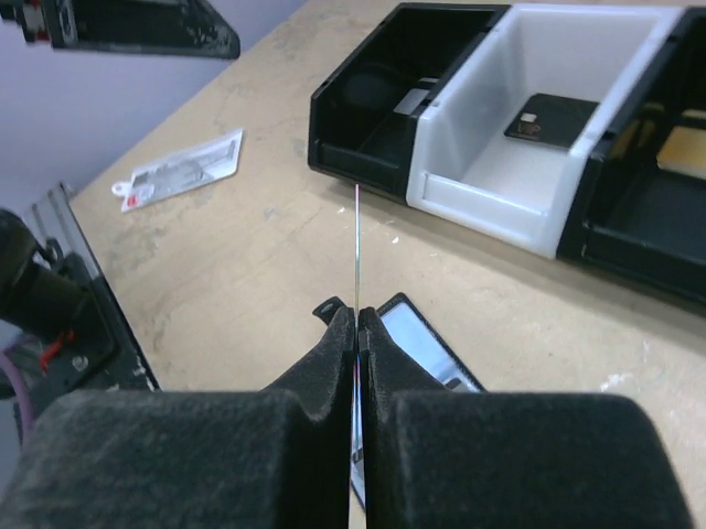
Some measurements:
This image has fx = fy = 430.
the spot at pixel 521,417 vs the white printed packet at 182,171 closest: spot at pixel 521,417
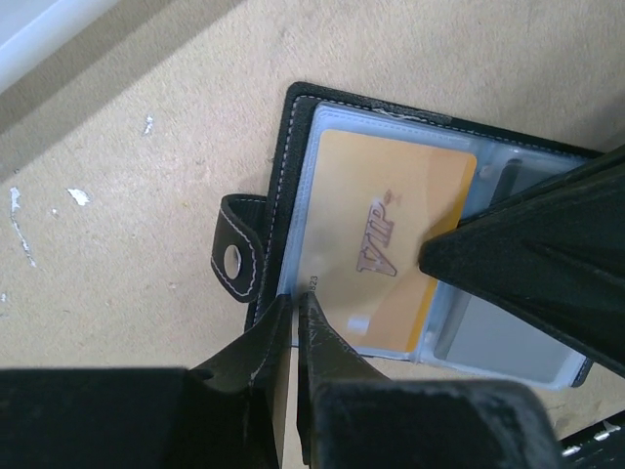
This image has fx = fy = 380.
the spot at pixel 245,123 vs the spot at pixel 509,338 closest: spot at pixel 245,123
